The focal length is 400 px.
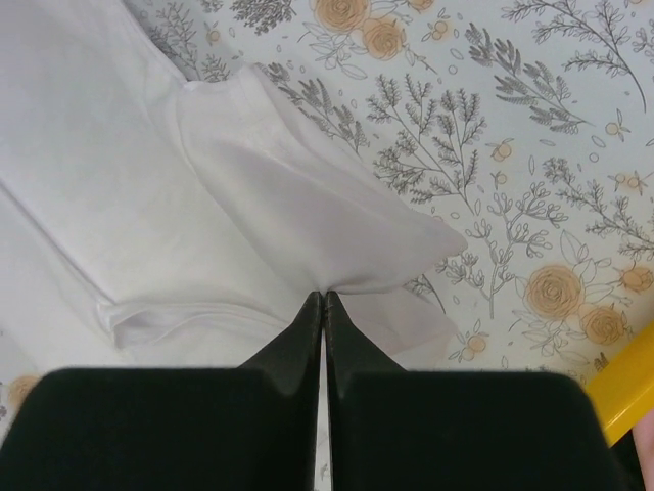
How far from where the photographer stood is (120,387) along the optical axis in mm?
33

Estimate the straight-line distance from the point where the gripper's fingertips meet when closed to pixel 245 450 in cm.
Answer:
11.6

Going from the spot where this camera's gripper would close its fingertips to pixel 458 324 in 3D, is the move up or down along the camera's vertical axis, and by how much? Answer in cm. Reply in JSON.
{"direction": "down", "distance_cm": 3.6}

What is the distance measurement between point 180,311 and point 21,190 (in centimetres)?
17.2

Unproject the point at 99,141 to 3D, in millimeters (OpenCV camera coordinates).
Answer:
(-186, -88, 324)

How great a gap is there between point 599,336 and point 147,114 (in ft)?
1.244

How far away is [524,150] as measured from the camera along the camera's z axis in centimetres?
28.5

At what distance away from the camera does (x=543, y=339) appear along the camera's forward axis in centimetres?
28.8

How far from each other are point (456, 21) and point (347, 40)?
0.259ft

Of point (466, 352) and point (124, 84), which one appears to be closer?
point (466, 352)

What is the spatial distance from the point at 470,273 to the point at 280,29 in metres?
0.232

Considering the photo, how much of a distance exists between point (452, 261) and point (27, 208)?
0.350 meters

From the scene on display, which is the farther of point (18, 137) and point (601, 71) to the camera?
point (18, 137)

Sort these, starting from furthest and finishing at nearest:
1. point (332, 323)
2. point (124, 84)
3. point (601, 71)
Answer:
point (124, 84), point (601, 71), point (332, 323)

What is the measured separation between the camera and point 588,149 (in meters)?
0.280

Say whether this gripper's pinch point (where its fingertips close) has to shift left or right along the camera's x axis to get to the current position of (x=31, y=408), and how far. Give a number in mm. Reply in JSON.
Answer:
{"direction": "left", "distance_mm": 23}

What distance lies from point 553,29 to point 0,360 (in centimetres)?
51.2

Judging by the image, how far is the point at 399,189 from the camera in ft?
0.973

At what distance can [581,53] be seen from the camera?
0.278 metres

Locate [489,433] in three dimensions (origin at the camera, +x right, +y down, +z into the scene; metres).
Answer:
(0.013, 0.014, 0.031)

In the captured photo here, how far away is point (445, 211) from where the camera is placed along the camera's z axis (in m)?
0.293

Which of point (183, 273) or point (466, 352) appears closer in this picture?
point (466, 352)

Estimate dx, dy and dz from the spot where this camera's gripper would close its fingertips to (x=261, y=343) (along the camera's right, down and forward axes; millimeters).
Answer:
(-50, 54, 164)

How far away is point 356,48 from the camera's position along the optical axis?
0.296 m

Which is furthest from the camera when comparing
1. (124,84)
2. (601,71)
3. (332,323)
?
(124,84)

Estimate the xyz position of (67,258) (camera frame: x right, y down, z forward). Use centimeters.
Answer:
(-21.6, 0.7, 33.1)

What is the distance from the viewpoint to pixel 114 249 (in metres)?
0.326
